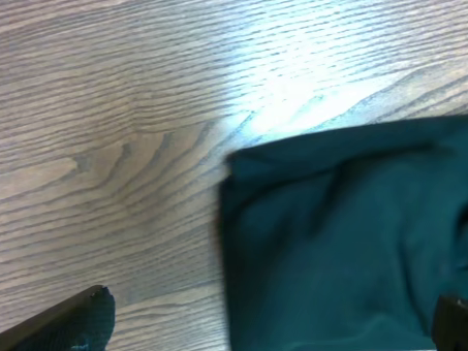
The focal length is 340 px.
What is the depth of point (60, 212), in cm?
24.4
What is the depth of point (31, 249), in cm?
24.6
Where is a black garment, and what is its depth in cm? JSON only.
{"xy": [384, 216], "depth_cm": 23.0}
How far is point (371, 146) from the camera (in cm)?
24.8
